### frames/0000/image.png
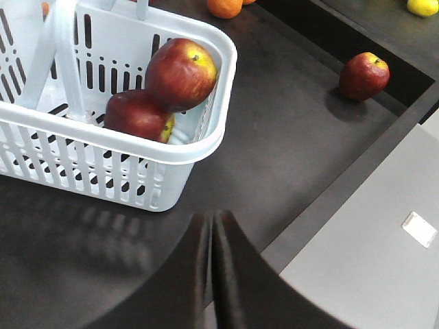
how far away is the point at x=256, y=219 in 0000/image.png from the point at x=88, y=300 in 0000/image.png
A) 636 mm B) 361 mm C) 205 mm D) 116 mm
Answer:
C
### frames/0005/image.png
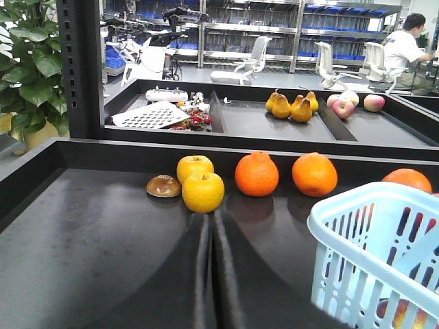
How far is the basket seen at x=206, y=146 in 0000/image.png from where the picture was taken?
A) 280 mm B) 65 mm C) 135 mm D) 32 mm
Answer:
A
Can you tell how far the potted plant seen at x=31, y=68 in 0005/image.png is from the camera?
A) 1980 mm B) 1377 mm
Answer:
A
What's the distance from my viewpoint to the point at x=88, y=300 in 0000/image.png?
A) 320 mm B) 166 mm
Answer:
A
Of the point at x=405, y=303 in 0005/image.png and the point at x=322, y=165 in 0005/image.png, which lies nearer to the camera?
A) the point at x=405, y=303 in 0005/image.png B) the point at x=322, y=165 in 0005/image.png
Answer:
A
